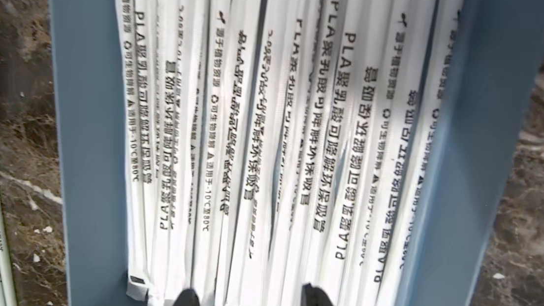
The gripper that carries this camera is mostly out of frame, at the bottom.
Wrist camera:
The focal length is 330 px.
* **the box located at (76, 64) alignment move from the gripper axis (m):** left 0.084 / up 0.035
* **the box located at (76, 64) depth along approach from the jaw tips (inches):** 3.5
